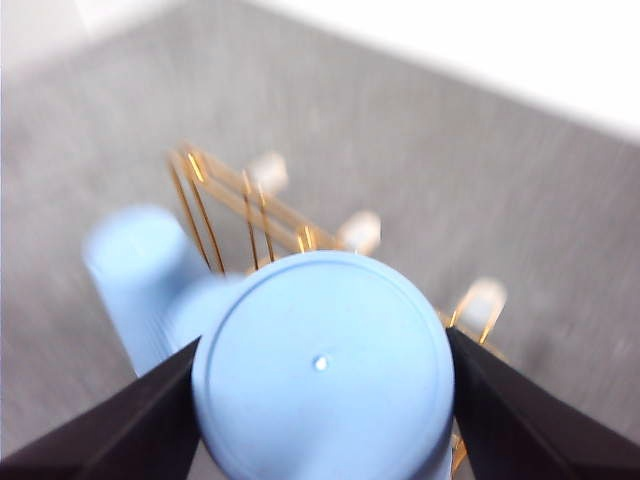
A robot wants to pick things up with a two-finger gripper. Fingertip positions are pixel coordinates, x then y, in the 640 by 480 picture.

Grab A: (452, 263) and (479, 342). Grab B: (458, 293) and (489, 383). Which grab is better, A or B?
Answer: B

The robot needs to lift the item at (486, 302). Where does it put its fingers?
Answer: [[435, 315], [505, 351]]

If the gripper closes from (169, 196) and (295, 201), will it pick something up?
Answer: Yes

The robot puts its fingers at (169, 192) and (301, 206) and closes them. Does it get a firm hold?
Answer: Yes

